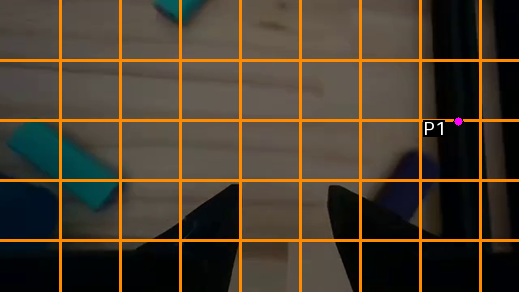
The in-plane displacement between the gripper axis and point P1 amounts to fourteen centimetres to the right and zero centimetres up.
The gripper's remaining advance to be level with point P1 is nine centimetres.
